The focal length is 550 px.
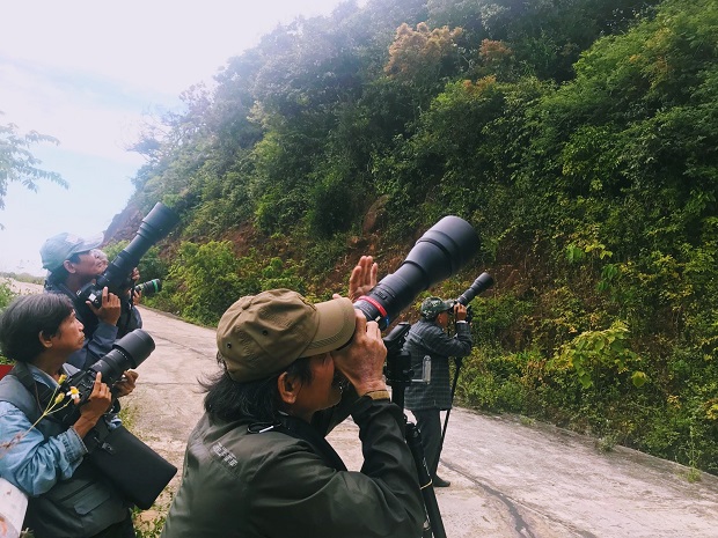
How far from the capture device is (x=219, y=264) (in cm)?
1355

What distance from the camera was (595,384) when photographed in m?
6.18

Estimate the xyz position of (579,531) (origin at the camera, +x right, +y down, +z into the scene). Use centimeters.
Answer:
(137, 163, 340)

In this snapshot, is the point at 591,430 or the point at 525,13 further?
the point at 525,13

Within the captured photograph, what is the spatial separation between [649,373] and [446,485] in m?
3.31

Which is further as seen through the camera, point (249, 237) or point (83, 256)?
point (249, 237)

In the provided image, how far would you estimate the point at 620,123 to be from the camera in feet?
25.6

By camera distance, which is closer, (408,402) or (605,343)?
(408,402)

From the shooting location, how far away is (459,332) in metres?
3.84

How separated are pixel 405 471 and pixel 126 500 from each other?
3.73ft

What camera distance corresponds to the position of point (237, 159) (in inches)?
752

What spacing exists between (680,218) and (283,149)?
10.7 m

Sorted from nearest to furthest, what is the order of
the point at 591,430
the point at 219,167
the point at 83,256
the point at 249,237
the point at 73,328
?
the point at 73,328, the point at 83,256, the point at 591,430, the point at 249,237, the point at 219,167

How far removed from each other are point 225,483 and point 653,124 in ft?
24.2

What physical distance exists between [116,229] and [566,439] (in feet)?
81.0

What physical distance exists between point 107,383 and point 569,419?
217 inches

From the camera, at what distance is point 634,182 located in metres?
7.30

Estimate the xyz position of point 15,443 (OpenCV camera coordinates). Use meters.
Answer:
(-0.99, 0.51, 1.59)

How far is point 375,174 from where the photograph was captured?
1249 centimetres

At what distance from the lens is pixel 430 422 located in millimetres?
3764

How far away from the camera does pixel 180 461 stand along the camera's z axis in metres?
3.75

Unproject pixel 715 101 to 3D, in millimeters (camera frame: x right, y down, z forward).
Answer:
(4062, -1916, 6258)

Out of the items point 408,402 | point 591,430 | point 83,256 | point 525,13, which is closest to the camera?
point 83,256
